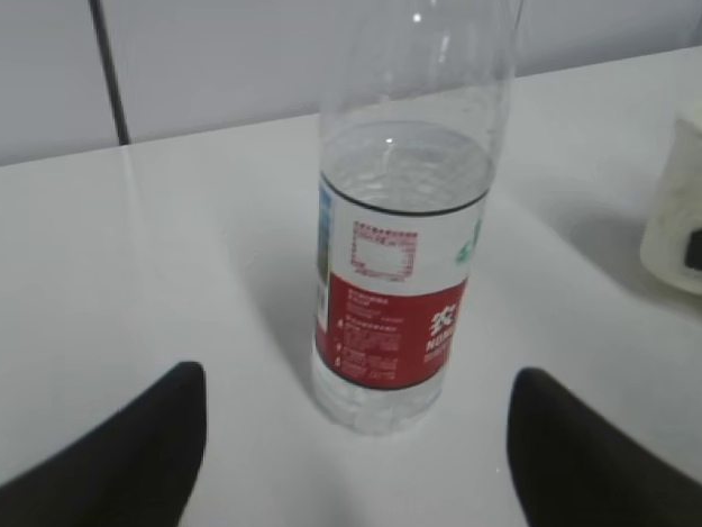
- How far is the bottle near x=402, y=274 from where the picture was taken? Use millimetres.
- It's roughly 187 millimetres from the lens.
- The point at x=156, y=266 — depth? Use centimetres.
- The camera is 32.3 centimetres from the point at x=156, y=266.
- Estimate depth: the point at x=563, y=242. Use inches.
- Close to 14.2 inches.
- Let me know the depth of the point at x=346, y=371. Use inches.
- Around 8.7 inches.
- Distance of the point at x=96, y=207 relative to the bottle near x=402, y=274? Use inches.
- ~10.3 inches
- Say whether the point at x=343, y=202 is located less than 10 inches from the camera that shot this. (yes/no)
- Yes.
